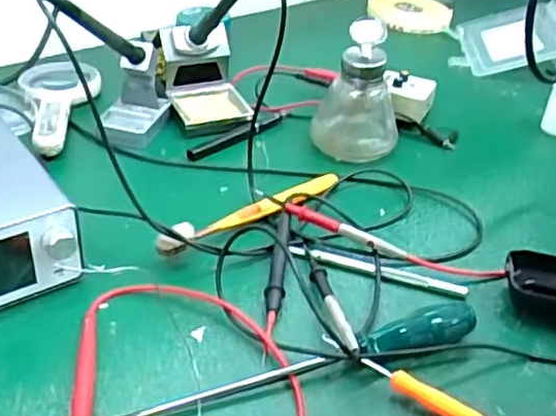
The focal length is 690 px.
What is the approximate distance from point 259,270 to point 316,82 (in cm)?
30.0

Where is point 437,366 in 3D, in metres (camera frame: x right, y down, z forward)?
(0.103, 0.102, 0.446)

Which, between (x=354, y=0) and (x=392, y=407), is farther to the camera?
(x=354, y=0)

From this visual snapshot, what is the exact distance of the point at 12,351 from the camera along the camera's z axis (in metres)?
0.433

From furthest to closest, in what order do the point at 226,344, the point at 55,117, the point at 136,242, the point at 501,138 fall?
the point at 501,138 → the point at 55,117 → the point at 136,242 → the point at 226,344

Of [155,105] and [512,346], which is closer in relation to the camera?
[512,346]

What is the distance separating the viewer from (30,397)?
40.5 centimetres

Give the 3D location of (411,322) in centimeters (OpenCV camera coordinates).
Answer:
(8.6, 7.4, 44.6)

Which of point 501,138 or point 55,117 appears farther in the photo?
point 501,138

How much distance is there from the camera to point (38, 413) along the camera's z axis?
15.61 inches

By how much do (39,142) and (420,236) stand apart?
0.333 metres

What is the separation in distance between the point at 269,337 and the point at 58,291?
0.153 meters

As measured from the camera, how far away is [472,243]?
560 millimetres

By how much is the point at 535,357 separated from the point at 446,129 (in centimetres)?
29.8

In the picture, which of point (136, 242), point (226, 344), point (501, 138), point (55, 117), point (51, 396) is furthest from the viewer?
point (501, 138)

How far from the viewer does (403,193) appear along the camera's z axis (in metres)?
0.602

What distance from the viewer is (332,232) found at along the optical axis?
527 mm

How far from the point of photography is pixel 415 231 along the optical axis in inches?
22.37

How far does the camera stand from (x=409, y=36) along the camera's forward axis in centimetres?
91.2

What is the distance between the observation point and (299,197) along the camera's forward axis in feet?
1.891

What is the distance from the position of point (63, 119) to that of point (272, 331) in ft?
0.982

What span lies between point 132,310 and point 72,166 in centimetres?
19.1

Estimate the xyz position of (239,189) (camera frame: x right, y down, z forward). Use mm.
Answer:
(-32, -15, 592)
